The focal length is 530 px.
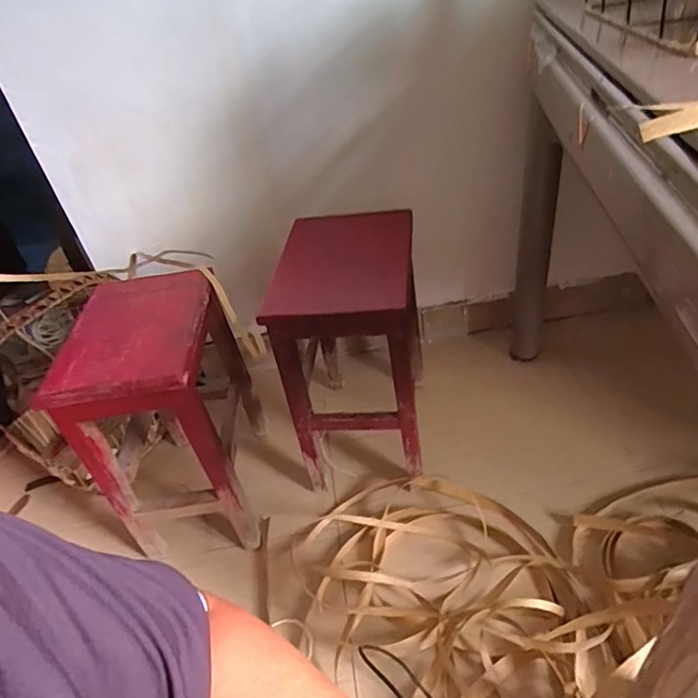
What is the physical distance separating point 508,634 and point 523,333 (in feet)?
2.54

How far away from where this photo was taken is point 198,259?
1138 millimetres

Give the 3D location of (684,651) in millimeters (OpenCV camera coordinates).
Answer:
(305, 275, 481)

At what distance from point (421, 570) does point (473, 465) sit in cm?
26.2

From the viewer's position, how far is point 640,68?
1.969 feet

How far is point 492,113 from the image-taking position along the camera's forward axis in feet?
3.85

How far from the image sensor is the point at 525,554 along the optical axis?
92.2 centimetres

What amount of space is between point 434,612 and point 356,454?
0.39m

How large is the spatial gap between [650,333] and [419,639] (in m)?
0.90

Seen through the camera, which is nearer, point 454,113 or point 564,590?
point 564,590

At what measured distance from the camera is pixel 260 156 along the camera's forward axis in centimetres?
111.1

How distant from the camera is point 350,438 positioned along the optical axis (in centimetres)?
119.7

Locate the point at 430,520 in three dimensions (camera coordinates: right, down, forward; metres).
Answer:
(0.156, 0.328, 1.013)

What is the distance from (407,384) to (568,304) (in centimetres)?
76.4

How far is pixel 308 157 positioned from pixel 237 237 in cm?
30.4

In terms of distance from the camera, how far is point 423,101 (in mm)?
1136

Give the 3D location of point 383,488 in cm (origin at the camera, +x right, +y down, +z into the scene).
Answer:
(6.9, 28.1, 107.0)

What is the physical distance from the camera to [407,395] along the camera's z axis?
90.8 cm

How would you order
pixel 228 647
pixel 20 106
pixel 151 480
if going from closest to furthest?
pixel 228 647 < pixel 20 106 < pixel 151 480

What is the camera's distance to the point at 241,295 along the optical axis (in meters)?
1.43

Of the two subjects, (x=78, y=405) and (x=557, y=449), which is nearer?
(x=78, y=405)

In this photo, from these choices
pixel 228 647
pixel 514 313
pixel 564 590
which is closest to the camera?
pixel 228 647
